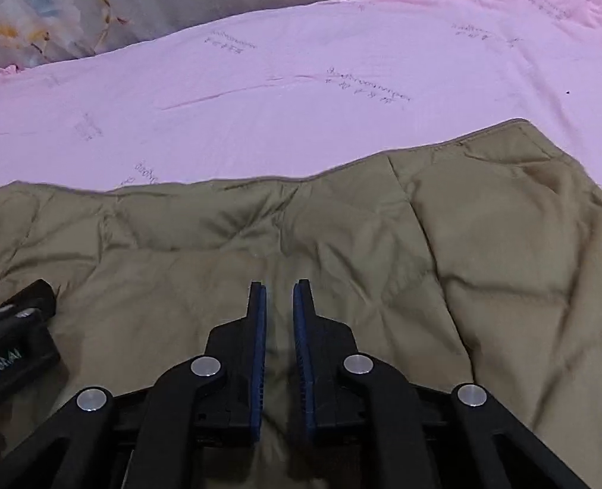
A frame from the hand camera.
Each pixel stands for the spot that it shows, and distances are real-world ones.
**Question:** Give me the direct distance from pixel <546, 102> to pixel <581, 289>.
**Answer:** Around 0.259 meters

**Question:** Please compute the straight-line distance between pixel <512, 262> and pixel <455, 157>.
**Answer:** Around 0.067 meters

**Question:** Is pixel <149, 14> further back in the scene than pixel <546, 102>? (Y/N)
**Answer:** Y

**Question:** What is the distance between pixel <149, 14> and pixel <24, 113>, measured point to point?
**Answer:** Around 0.281 meters

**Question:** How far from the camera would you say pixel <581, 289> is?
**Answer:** Around 0.100 meters

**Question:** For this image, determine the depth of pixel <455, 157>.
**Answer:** Around 0.160 meters

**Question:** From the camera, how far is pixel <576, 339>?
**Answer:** Around 0.092 meters

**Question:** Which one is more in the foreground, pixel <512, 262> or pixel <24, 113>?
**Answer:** Pixel <512, 262>

